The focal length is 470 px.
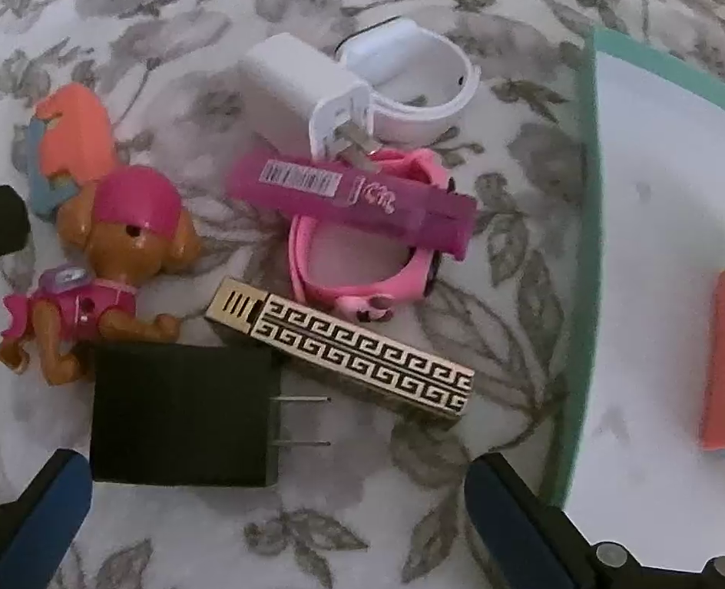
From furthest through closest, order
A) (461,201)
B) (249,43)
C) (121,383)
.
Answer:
(249,43), (461,201), (121,383)

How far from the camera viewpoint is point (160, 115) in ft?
0.615

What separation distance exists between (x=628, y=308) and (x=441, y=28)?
0.154 metres

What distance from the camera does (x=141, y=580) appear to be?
121 millimetres

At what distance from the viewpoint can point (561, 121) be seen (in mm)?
186

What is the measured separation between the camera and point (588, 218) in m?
0.152

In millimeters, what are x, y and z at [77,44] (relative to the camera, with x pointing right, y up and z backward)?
(-160, 154, -214)

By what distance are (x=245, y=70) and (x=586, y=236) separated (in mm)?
131

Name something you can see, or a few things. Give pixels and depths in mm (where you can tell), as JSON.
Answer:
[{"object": "pink-hatted toy dog", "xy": [105, 268], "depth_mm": 136}, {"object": "teal-rimmed tray", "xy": [577, 314]}, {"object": "gold patterned bar", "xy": [342, 355], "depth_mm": 130}, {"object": "black plug adapter", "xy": [184, 415], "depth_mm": 114}, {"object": "white charger", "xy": [305, 91], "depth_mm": 137}, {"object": "purple tube", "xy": [350, 186], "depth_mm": 141}]

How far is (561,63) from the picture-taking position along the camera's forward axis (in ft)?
0.650

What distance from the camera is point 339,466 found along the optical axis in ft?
0.451

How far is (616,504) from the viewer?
130mm

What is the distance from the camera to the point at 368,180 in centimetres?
14.1

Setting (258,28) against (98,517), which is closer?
(98,517)

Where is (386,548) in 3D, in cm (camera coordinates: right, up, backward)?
(1.0, -7.6, -12.8)

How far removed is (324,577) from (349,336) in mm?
74

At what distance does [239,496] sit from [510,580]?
86 mm

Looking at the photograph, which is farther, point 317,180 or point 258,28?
point 258,28
